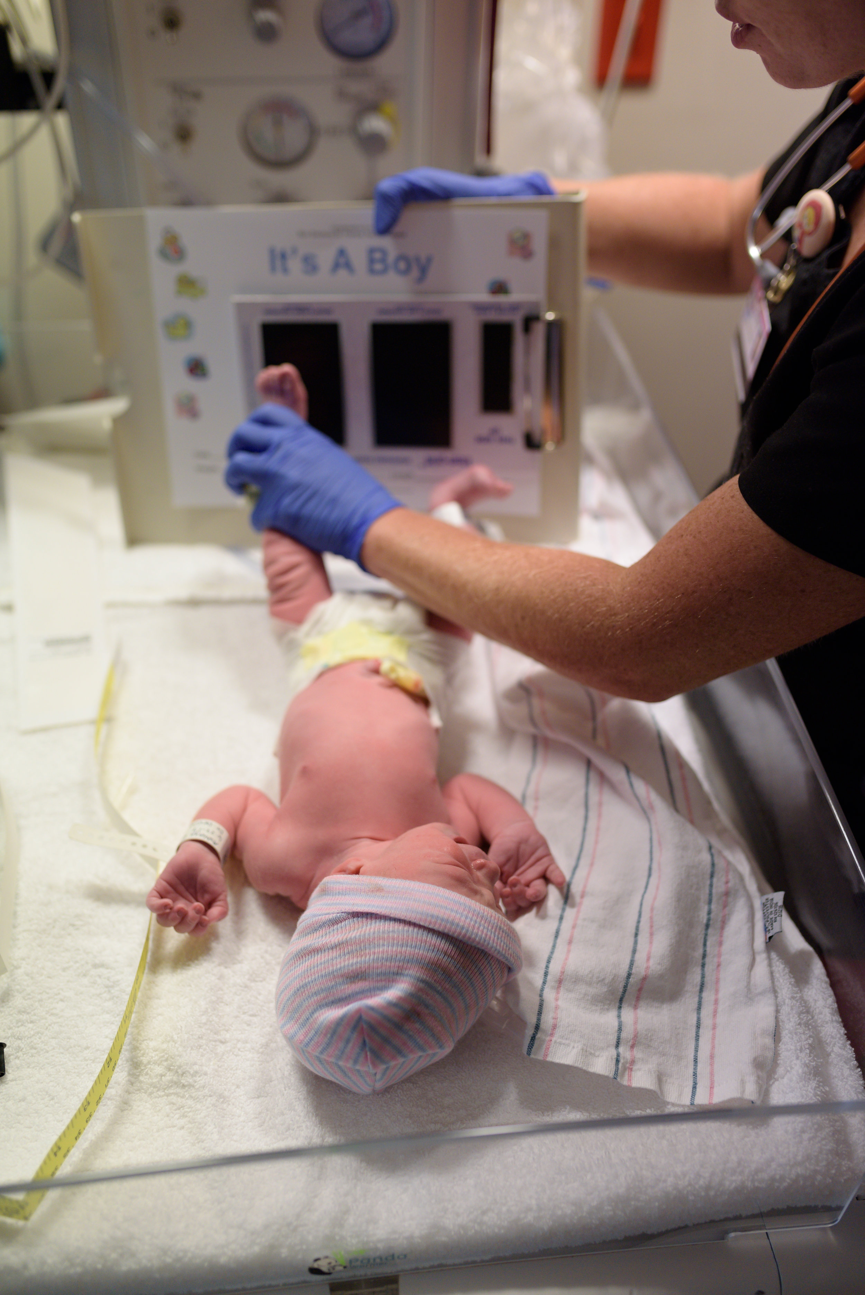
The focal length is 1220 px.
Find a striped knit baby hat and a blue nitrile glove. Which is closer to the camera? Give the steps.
Striped knit baby hat: pixel (387, 977), depth ≈ 59.4 cm
Blue nitrile glove: pixel (449, 189), depth ≈ 88.1 cm
Compare the depths: 59.4 < 88.1
Answer: striped knit baby hat
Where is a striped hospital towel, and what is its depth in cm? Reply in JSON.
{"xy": [635, 900], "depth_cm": 68.2}
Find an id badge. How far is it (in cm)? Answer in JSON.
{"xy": [750, 338], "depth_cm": 81.4}
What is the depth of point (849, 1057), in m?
0.62
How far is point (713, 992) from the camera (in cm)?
65.1
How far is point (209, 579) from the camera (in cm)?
96.6
